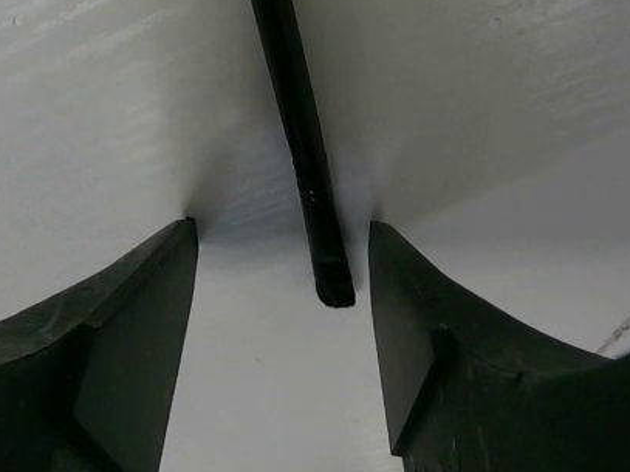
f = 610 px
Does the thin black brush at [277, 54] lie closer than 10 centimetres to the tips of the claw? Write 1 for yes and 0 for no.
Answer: 1
